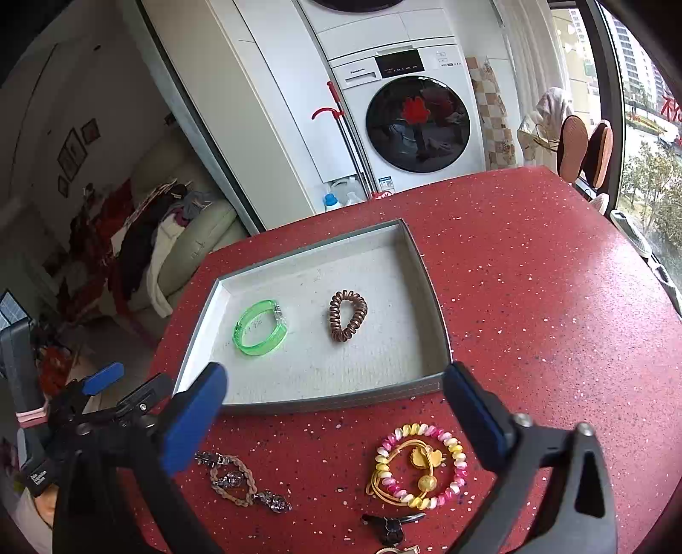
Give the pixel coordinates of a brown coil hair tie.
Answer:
[348, 315]

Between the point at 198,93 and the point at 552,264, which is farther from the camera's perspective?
the point at 198,93

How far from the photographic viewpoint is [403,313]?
0.836 feet

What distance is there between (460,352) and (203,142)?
3.797 feet

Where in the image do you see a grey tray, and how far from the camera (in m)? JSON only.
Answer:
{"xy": [323, 403], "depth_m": 0.195}

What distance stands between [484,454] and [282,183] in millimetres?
1093

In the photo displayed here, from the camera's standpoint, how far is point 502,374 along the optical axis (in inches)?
6.90

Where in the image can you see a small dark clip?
[390,526]

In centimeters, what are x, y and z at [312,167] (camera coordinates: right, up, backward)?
(-10.5, 61.3, -120.1)

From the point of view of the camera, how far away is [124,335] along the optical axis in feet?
5.48

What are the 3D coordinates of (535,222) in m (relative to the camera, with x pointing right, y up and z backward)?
(0.269, 0.091, -0.265)

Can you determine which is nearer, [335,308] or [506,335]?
[506,335]

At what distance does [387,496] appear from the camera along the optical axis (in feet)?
0.46

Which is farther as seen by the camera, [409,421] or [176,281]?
[176,281]

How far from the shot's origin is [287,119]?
99.2 cm

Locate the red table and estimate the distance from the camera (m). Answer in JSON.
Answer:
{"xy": [532, 298], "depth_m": 0.206}

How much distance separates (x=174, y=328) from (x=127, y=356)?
1684 millimetres

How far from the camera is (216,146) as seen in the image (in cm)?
89.7

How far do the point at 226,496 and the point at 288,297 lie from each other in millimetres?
247

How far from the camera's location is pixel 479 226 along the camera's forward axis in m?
0.30

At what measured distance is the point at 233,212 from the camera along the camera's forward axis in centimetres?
112.8

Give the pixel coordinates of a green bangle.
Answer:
(260,326)
